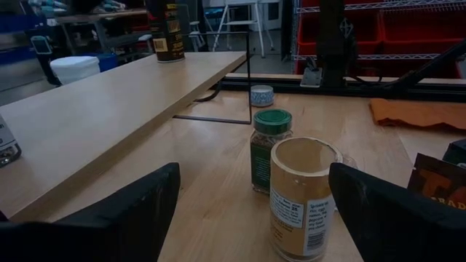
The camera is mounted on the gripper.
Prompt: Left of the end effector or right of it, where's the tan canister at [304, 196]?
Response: Right

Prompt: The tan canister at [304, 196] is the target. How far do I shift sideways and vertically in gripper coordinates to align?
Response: Right 45 millimetres / down 55 millimetres

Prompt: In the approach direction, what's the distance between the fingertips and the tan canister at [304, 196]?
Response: 62 millimetres

